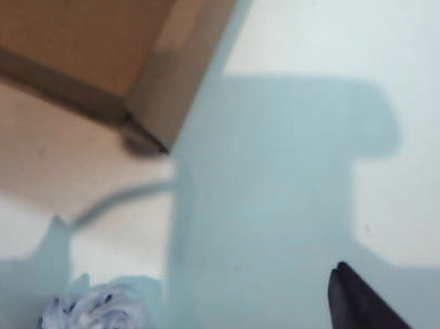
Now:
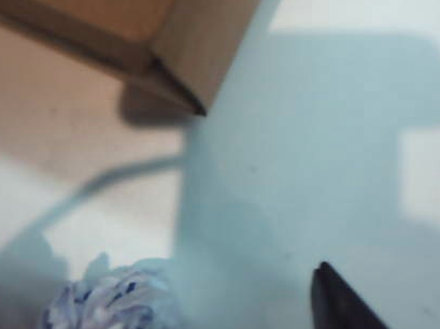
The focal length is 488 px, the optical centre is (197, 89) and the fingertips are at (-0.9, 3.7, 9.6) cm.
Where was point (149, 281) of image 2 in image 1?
[123, 293]
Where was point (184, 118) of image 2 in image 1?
[154, 155]
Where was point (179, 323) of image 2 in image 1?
[147, 325]
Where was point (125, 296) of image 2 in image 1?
[104, 304]
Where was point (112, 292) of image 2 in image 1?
[93, 302]
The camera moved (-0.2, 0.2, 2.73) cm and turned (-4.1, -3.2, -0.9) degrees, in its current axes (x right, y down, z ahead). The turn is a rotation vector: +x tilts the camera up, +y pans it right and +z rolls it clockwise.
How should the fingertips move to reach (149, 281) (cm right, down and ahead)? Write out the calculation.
Same point in image 1: (123, 293)
Lens distortion: small
Corrected for the turn = (123, 293) rotated by (4.1, 3.2, 0.9) degrees = (149, 251)
Parallax in y = 251 - 281 = -30 px
Pixels from centre = 251 - 89 = 162 px
Depth = (focal length * move down - pixels from centre * move ahead) / parallax = (488 * 0.2 - 162 * 2.73) / (-30) = (97.6 - 442.26) / (-30) = -344.66 / (-30) = 11.5 cm
Right of the camera = (x - centre x) * depth / focal length = (149 - 197) * 11.5 / 488 = -1.1 cm
Down from the camera = (y - centre y) * depth / focal length = (281 - 89) * 11.5 / 488 = 4.5 cm
Offset = (right, down, depth) - fingertips = (-1.1, 4.5, 11.5) - (-0.9, 3.7, 9.6) = (-0.2, 0.8, 1.9) cm
Between the fingers? maybe
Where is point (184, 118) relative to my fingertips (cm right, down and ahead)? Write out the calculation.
Same point in image 1: (154, 155)
Lens distortion: small
Corrected for the turn = (154, 155) rotated by (4.1, 3.2, 0.9) degrees = (181, 119)
Parallax in x = 181 - 184 = -3 px, too small to triangulate
Estimated depth ≈ 12.7 cm
Right of the camera = (x - centre x) * depth / focal length = (184 - 197) * 12.7 / 488 = -0.3 cm
Down from the camera = (y - centre y) * depth / focal length = (118 - 89) * 12.7 / 488 = 0.8 cm
Offset = (right, down, depth) - fingertips = (-0.3, 0.8, 12.7) - (-0.9, 3.7, 9.6) = (0.6, -2.9, 3.1) cm
Between the fingers? no
